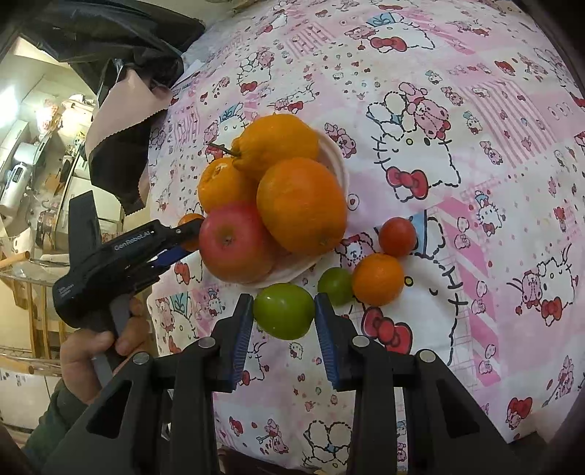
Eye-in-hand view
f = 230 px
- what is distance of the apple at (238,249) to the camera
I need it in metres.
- About 0.190 metres
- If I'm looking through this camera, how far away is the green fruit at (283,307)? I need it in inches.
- About 4.2 inches
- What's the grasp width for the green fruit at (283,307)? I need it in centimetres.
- About 3.1 centimetres
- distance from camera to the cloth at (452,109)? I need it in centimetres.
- About 15.0 centimetres
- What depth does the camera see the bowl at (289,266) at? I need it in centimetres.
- About 21.7 centimetres
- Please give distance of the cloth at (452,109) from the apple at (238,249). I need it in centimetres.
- About 25.6 centimetres
